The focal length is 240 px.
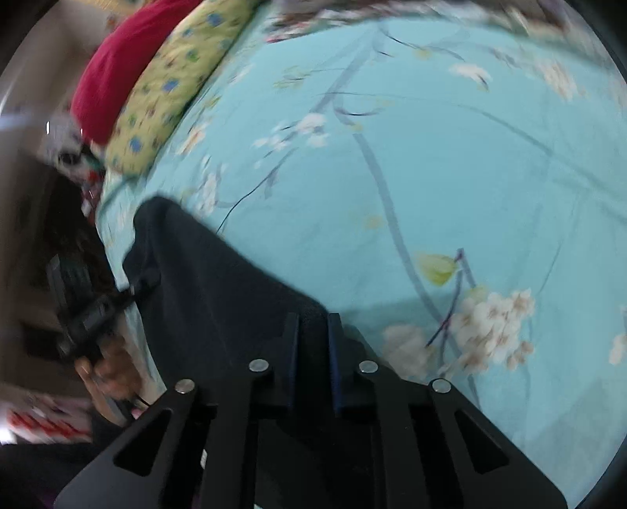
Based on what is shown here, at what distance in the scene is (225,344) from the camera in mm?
138

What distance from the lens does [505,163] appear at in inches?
3.19

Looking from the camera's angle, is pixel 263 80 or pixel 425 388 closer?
pixel 425 388

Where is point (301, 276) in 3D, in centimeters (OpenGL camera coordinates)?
(-0.6, -1.0, -13.6)

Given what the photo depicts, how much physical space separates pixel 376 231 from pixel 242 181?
0.12m

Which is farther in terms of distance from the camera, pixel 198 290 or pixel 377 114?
pixel 198 290

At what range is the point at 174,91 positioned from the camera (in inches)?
12.77

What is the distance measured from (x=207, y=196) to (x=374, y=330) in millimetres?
197

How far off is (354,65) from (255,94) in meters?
0.12

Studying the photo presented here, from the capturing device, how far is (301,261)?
0.449 feet

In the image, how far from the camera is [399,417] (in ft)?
0.17

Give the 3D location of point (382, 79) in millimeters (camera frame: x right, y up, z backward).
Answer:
(49, 124, -128)

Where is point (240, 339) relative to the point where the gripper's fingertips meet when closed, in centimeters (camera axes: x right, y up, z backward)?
(-4.3, -1.1, -0.3)

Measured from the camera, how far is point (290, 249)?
14.3cm

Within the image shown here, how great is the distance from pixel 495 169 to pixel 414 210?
4.8cm

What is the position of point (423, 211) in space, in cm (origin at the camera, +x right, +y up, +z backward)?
(5.3, 2.2, -10.3)

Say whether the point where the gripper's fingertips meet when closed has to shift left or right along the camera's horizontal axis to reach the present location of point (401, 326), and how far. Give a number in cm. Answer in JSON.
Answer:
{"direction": "right", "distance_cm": 4.0}

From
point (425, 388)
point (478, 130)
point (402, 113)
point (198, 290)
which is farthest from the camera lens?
point (198, 290)

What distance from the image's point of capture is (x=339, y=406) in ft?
0.21

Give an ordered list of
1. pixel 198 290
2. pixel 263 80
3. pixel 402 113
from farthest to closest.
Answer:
pixel 263 80 → pixel 198 290 → pixel 402 113

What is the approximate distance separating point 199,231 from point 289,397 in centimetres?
16.1

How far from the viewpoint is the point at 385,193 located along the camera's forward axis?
0.12 m

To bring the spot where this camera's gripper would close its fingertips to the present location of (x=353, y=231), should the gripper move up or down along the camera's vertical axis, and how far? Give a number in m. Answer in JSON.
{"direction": "up", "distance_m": 0.050}

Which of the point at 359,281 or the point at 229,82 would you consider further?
the point at 229,82

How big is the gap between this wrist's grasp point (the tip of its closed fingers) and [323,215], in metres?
0.06

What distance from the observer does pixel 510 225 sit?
7.9cm

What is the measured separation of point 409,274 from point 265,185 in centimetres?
11.7
